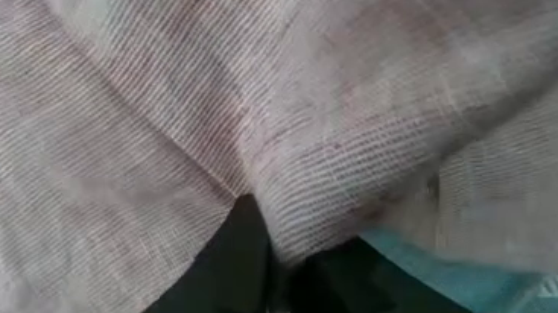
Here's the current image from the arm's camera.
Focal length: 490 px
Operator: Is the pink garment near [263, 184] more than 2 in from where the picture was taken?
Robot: Yes
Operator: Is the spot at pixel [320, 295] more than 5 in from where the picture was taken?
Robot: No
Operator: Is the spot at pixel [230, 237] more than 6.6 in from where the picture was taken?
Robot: No
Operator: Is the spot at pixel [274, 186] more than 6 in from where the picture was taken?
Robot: No
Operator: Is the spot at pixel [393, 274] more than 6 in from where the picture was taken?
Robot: No
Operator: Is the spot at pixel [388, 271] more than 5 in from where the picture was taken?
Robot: No
